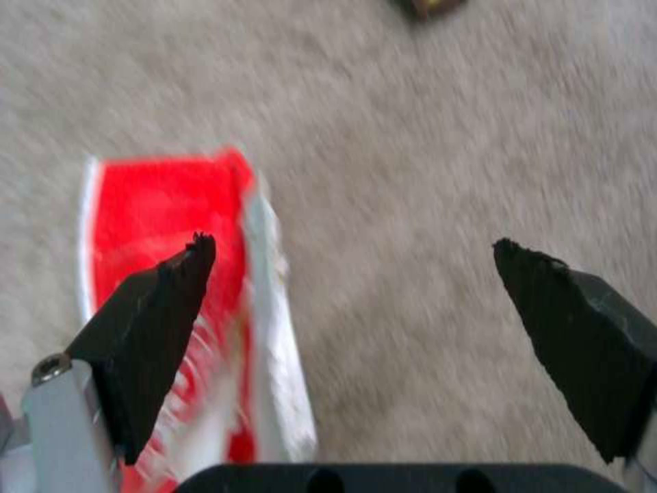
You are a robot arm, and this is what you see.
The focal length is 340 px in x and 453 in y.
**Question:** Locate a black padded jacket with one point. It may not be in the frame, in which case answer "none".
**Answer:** none

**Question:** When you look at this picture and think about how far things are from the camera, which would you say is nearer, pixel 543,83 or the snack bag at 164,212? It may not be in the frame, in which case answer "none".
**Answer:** The snack bag at 164,212 sits closer.

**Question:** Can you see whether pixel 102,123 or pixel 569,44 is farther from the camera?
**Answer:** pixel 569,44

